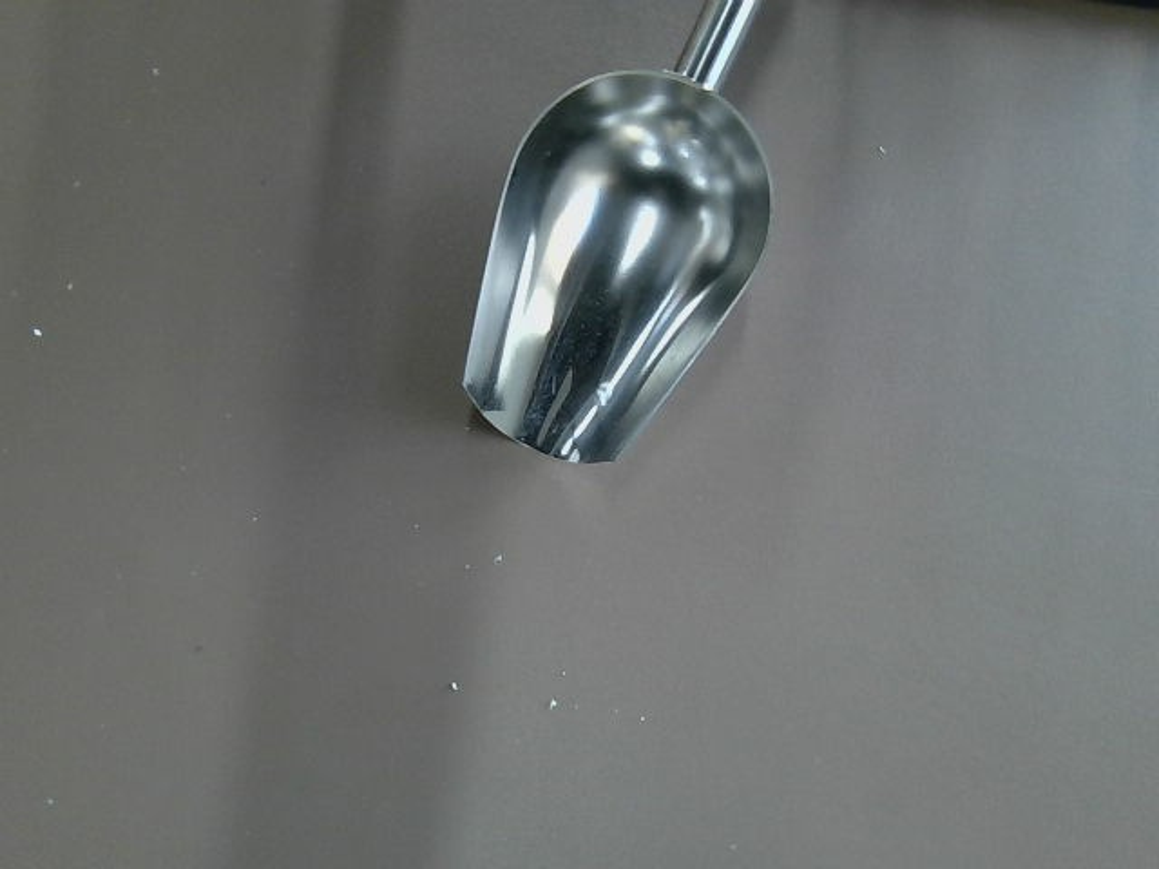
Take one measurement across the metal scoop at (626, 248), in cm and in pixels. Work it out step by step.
True span ≈ 14.3 cm
Edge pixels: (573, 459), (670, 73)
Span in pixels = sqrt((670 - 573)^2 + (459 - 73)^2) = 398 px
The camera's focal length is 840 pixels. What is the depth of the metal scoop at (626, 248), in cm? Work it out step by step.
Distance = focal length * true span / span in pixels = 840 * 14.3 / 398 = 30.2 cm
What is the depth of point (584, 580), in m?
0.339
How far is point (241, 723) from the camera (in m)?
0.341
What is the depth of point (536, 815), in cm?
33.8
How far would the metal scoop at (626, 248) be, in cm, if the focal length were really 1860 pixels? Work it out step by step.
Distance = focal length * true span / span in pixels = 1860 * 14.3 / 398 = 66.8 cm
